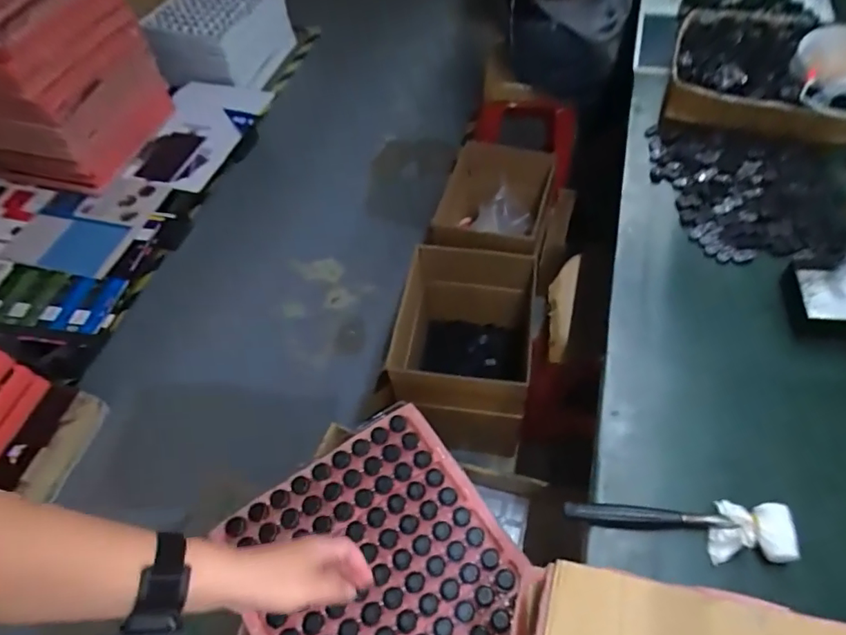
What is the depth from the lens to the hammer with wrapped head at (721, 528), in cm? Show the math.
Opposite edges: (567, 517), (791, 515)
Physical size parallel to the image plane ~ 24.6 cm
Size in pixels = sqrt((791 - 567)**2 + (517 - 515)**2) = 224 px
Focal length ~ 520 px
Depth = focal length * physical size / size in pixels = 520 * 24.6 / 224 = 57.1 cm
